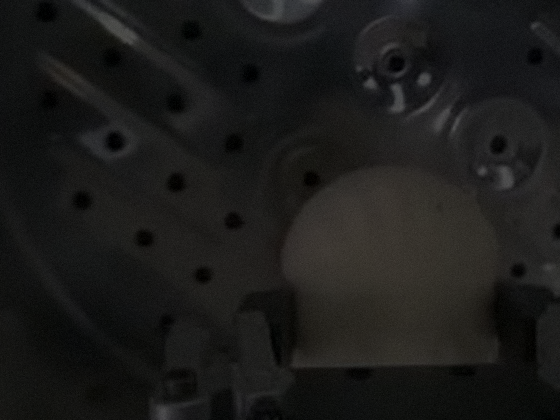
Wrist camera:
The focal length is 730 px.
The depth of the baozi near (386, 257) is 0.228 m.
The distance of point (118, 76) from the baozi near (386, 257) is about 0.107 m.
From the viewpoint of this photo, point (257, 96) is 0.254 m away.
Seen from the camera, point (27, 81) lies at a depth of 0.243 m.
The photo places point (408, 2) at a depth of 0.250 m.
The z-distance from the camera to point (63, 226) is 0.254 m.
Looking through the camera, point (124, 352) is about 0.253 m away.
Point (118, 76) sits 0.249 m from the camera.
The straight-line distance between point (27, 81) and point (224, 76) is 0.062 m.
